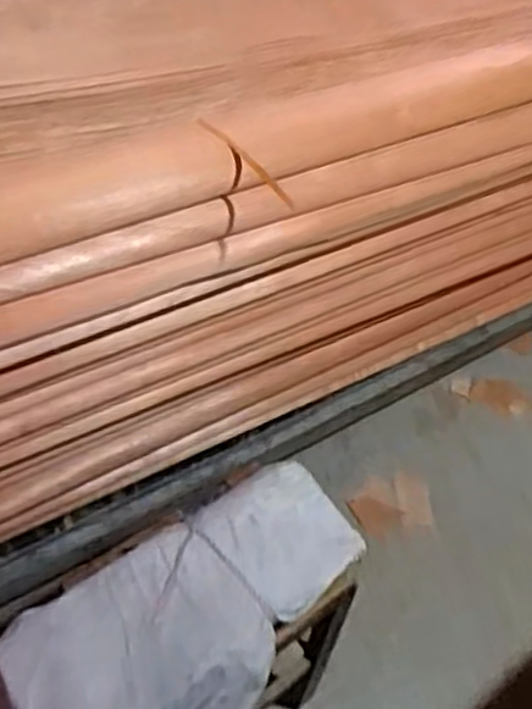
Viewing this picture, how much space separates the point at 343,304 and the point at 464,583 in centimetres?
60.0

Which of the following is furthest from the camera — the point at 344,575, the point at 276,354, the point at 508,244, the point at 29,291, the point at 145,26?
the point at 508,244

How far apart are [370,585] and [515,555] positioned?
292mm

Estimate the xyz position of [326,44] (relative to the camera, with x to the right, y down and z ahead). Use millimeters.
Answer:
(96, -492, 1210)

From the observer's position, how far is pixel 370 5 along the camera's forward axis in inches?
50.74

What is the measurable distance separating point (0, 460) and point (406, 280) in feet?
2.407

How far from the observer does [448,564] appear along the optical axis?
1589 millimetres

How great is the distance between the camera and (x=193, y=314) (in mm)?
1135

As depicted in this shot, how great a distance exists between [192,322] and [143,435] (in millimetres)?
274

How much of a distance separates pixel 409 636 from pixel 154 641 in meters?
0.666

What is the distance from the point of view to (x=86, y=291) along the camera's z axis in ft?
3.152

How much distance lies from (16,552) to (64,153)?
69.3 centimetres

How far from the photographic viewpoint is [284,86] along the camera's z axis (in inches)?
44.90

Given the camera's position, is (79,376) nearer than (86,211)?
No

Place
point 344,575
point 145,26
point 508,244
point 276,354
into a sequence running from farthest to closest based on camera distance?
point 508,244 > point 276,354 > point 145,26 > point 344,575

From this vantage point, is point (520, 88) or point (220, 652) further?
point (520, 88)

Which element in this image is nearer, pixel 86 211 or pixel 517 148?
pixel 86 211

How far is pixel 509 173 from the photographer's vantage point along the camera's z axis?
129.9 cm

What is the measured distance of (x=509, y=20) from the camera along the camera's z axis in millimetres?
1355

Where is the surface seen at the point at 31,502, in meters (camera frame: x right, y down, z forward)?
(-0.368, 0.225, 1.301)

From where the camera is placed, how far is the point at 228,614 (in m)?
1.004

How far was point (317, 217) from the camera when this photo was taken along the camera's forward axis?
43.25 inches

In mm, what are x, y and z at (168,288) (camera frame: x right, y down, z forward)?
(-125, -88, 1031)
